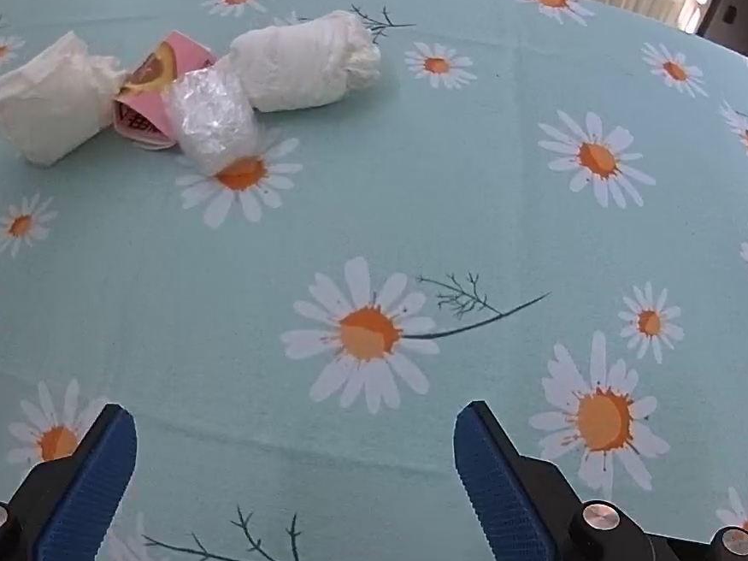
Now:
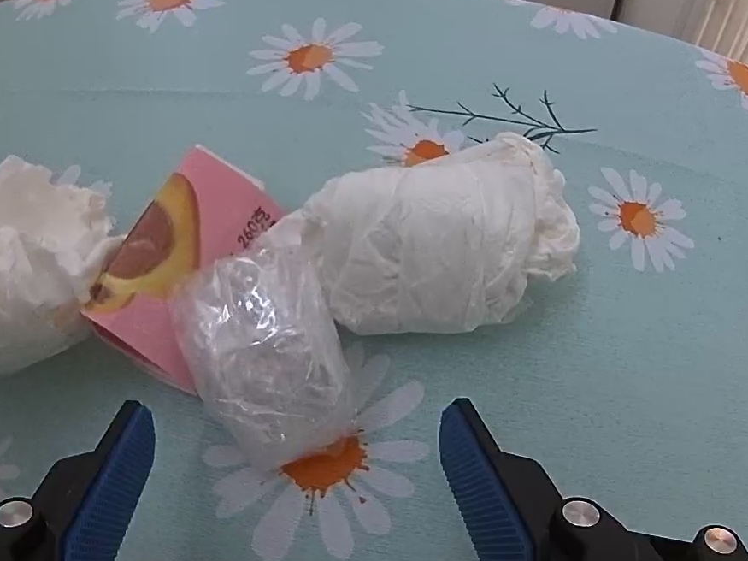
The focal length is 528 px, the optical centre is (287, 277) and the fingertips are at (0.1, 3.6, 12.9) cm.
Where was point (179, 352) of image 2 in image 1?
[166, 115]
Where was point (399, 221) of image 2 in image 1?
[276, 42]
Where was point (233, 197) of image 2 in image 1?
[195, 54]
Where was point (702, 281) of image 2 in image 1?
[481, 95]
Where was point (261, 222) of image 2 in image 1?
[209, 67]
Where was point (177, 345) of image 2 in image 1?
[165, 112]
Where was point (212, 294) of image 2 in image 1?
[184, 84]
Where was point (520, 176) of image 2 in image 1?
[339, 23]
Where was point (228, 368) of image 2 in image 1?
[192, 117]
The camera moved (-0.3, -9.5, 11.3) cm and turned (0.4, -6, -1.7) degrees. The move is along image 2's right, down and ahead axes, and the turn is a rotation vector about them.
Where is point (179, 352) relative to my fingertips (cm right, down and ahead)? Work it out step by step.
In image 1: (166, 115)
Lens distortion: small
Without the rotation = (166, 115) rotated by (-0.4, 6, 1.7) degrees = (228, 119)
Parallax in y = 119 - 352 = -233 px
Pixels from centre = 119 - 277 = -158 px
Depth = (focal length * move down - pixels from centre * move ahead) / parallax = (528 * (-9.5) - (-158) * 11.3) / (-233) = (-5016 - (-1785.4)) / (-233) = -3230.6 / (-233) = 13.9 cm
Right of the camera = (x - centre x) * depth / focal length = (179 - 287) * 13.9 / 528 = -2.8 cm
Down from the camera = (y - centre y) * depth / focal length = (352 - 277) * 13.9 / 528 = 2.0 cm
From the fingertips = (right, down, depth) - fingertips = (-2.8, 2.0, 13.9) - (0.1, 3.6, 12.9) = (-2.9, -1.6, 1.0) cm
Between the fingers? maybe
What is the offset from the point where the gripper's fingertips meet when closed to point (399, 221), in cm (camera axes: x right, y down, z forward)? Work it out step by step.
In image 1: (276, 42)
Lens distortion: too large to triangulate
Estimated depth ~ 11.7 cm
Right of the camera = (x - centre x) * depth / focal length = (399 - 287) * 11.7 / 528 = 2.5 cm
Down from the camera = (y - centre y) * depth / focal length = (221 - 277) * 11.7 / 528 = -1.2 cm
From the fingertips = (right, down, depth) - fingertips = (2.5, -1.2, 11.7) - (0.1, 3.6, 12.9) = (2.4, -4.8, -1.2) cm
Between the fingers? no
